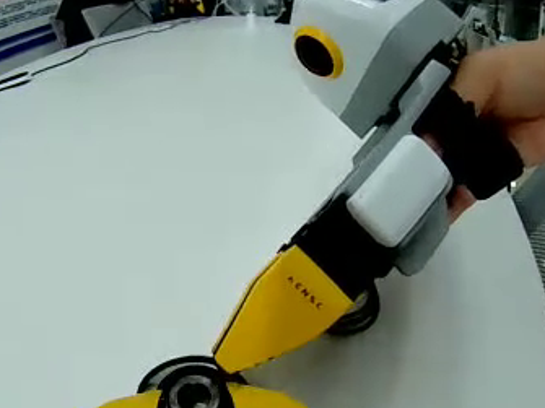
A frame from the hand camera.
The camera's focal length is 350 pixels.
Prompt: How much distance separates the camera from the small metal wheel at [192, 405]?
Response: About 11.8 cm.

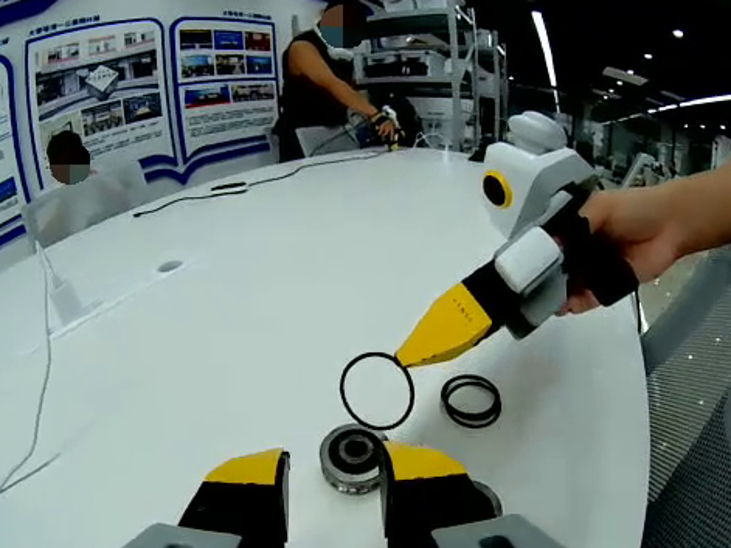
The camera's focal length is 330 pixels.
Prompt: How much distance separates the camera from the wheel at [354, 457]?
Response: About 16.2 cm.

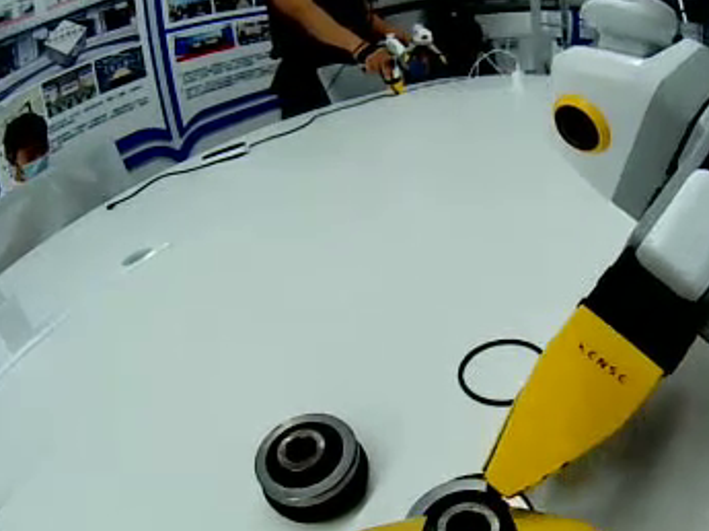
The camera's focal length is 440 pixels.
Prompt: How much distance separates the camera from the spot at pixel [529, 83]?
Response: About 122.3 cm.

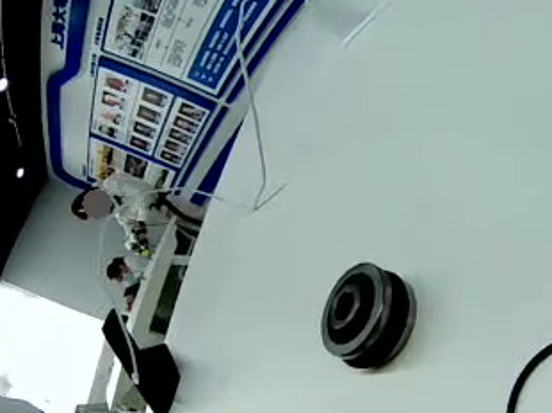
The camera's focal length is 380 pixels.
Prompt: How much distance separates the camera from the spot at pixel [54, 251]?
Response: About 383.4 cm.

